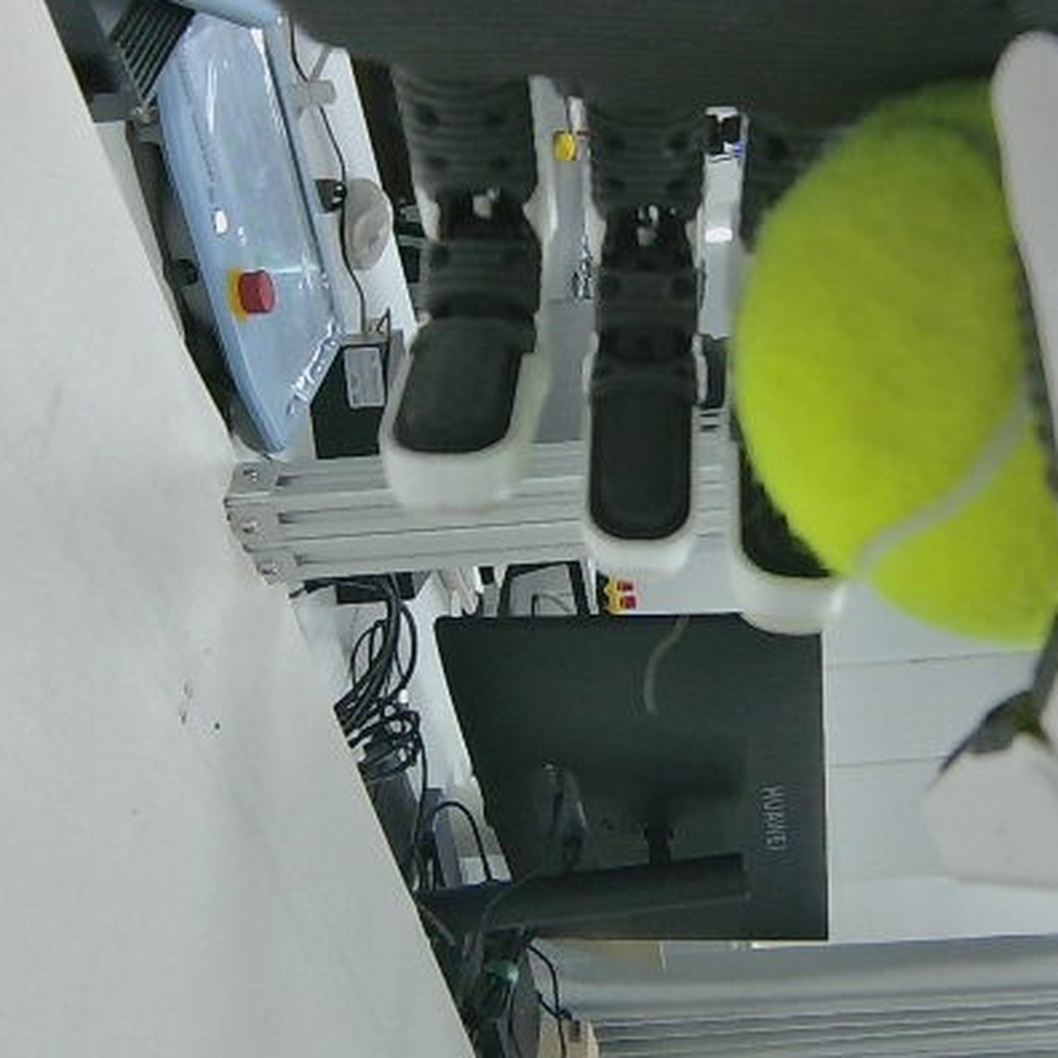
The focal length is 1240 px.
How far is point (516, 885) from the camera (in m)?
1.094
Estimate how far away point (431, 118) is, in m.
0.156
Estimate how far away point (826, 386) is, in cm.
11.2
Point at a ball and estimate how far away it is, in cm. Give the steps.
Position in the image: (883, 356)
Edges: (846, 134), (923, 617)
Apparent size = √((923 − 846)² + (617 − 134)²) = 489 px
True size ≈ 4.6 cm
Distance from the camera = focal length × true size / apparent size = 1240 × 4.6 / 489 = 11.7 cm
